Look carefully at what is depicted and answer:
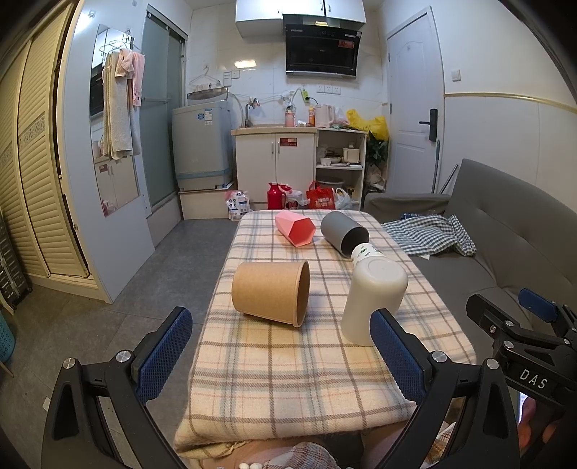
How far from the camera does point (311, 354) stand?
253 millimetres

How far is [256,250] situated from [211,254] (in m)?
1.084

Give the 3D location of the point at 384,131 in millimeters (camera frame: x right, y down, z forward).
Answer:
(1022, -1132, 1790)

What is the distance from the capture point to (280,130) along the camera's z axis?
175.1 cm

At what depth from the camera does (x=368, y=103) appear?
189.4 cm

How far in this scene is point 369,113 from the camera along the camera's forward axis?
1946 mm

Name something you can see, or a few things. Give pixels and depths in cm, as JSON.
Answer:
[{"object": "washing machine", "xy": [202, 144], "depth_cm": 169.6}, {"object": "printed paper cup", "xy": [364, 251], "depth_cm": 36.1}, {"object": "grey cup", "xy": [343, 235], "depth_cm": 42.1}, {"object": "brown paper cup", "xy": [271, 291], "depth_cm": 26.3}, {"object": "pink hexagonal cup", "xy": [296, 227], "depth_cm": 47.1}, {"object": "white cup", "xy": [373, 298], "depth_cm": 22.5}]

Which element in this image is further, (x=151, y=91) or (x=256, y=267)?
(x=151, y=91)

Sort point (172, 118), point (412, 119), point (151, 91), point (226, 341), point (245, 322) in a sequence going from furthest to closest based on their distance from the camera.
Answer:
point (172, 118) > point (412, 119) > point (151, 91) > point (245, 322) > point (226, 341)

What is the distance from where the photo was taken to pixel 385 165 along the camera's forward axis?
81.06 inches

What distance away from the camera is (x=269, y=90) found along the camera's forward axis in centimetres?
187.6

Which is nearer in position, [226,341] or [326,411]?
[326,411]

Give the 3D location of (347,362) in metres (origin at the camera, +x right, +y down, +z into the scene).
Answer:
(0.083, 0.142, 0.239)

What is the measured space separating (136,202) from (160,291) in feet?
2.107

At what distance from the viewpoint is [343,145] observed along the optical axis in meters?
2.007

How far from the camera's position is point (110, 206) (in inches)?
38.83

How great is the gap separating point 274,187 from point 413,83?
5.170 feet

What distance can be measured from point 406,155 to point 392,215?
3.242 ft
